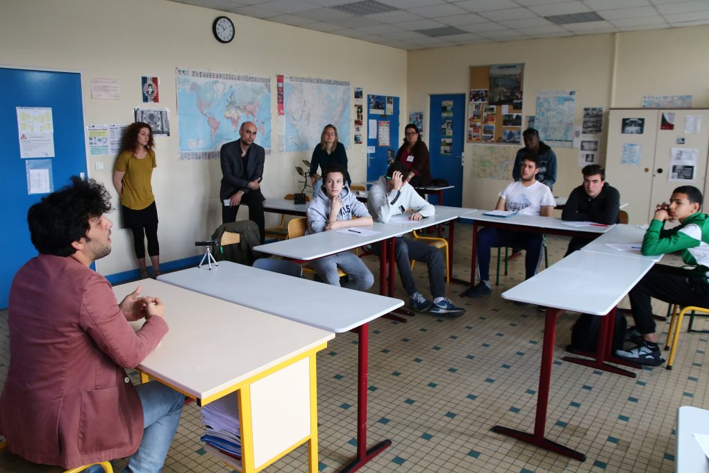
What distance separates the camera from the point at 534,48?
7.69 m

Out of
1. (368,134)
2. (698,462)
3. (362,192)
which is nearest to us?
(698,462)

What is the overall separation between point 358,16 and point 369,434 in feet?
16.4

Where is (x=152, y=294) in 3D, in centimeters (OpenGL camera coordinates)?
(-95, -27, -256)

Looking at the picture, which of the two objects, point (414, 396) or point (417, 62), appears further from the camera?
point (417, 62)

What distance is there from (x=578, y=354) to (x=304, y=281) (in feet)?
6.81

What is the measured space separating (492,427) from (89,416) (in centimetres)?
195

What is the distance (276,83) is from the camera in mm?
6696

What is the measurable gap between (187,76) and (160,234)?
1.68 meters

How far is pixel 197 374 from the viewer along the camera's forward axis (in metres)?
1.71

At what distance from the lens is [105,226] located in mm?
1739

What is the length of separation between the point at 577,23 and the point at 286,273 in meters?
5.42

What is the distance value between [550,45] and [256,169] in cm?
458

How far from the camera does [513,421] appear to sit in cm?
286

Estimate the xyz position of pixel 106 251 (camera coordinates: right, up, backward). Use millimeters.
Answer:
(-805, -47, -1771)

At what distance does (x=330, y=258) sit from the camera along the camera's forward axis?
389 cm

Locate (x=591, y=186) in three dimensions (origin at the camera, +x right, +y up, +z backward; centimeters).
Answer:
(192, 41, -442)

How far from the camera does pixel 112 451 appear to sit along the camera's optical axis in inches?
66.9

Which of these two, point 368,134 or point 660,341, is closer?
point 660,341

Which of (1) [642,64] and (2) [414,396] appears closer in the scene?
(2) [414,396]

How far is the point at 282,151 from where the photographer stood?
22.7ft

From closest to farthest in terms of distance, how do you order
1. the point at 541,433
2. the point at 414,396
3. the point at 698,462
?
the point at 698,462 < the point at 541,433 < the point at 414,396

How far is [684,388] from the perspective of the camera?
10.5ft
